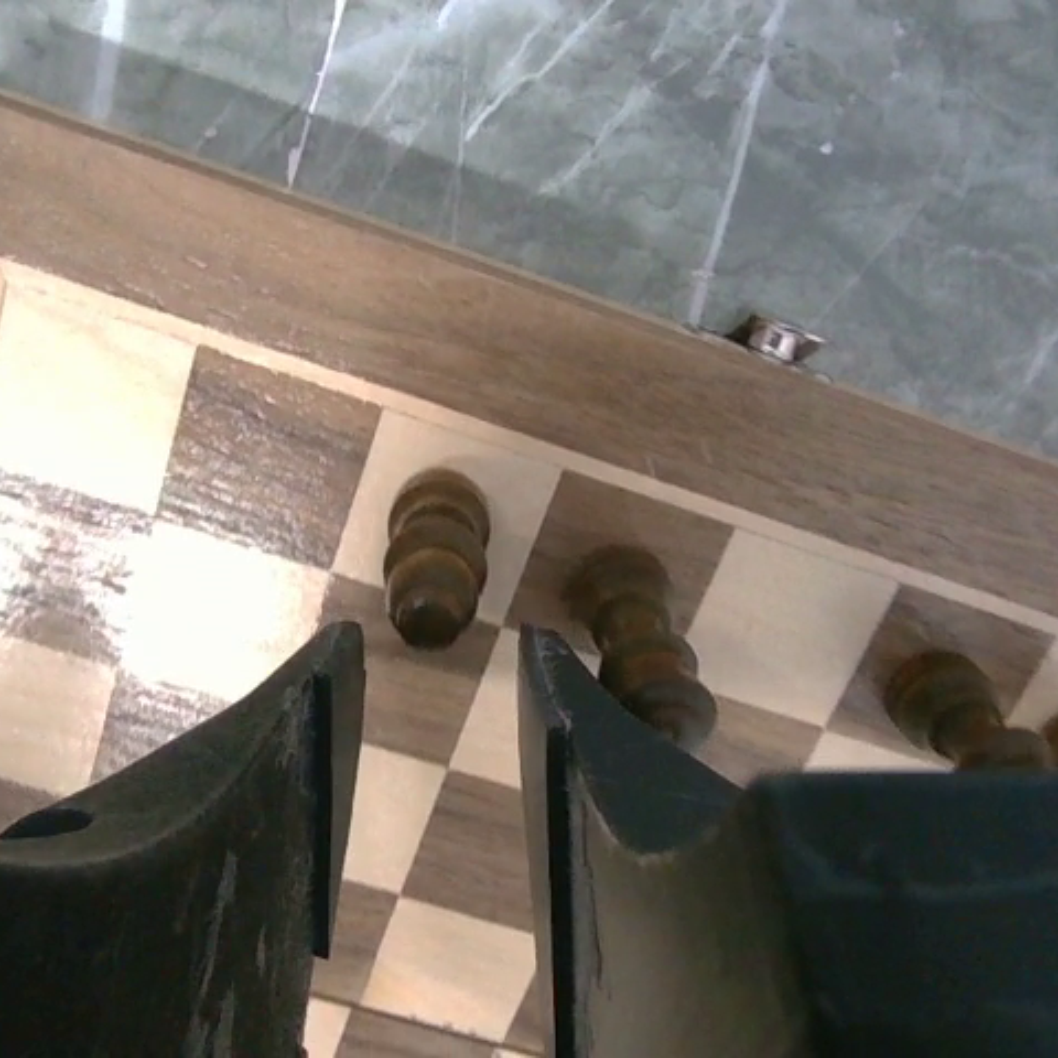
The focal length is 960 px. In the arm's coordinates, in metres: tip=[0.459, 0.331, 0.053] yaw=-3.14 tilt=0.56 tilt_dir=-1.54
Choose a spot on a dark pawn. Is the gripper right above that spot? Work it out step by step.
Dark pawn: at (437, 516)
Spot straight below the gripper: (441, 644)
Error right in the picture: about 0.000 m
Error up in the picture: about 0.019 m
Picture right, in the arm's axes = (cos(yaw), sin(yaw)) = (cos(-3.14), sin(-3.14)) = (-1.000, -0.002)
Picture up, in the arm's axes = (-sin(yaw), cos(yaw)) = (0.002, -1.000)
Move = error right * picture right + error up * picture up = 0.000 * (-1.000, -0.002) + 0.019 * (0.002, -1.000) = (0.000, -0.019) m
Goal = tip + move = (0.459, 0.331) + (0.000, -0.019) = (0.459, 0.312) m
Length of the move = sqrt(0.000^2 + (-0.019)^2) = 0.019 m
Lined up (within 0.02 m)? 0.019 < 0.02, so yes
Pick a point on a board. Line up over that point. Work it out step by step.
Board: at (146, 413)
Spot straight below the gripper: (441, 644)
Error right in the picture: about -0.048 m
Error up in the picture: about 0.034 m
Picture right, in the arm's axes = (cos(yaw), sin(yaw)) = (cos(-3.14), sin(-3.14)) = (-1.000, -0.002)
Picture up, in the arm's axes = (-sin(yaw), cos(yaw)) = (0.002, -1.000)
Move = error right * picture right + error up * picture up = -0.048 * (-1.000, -0.002) + 0.034 * (0.002, -1.000) = (0.048, -0.034) m
Goal = tip + move = (0.459, 0.331) + (0.048, -0.034) = (0.507, 0.297) m
Length of the move = sqrt(0.048^2 + (-0.034)^2) = 0.059 m
Lined up before moving (within 0.02 m)? 0.059 >= 0.02, so no
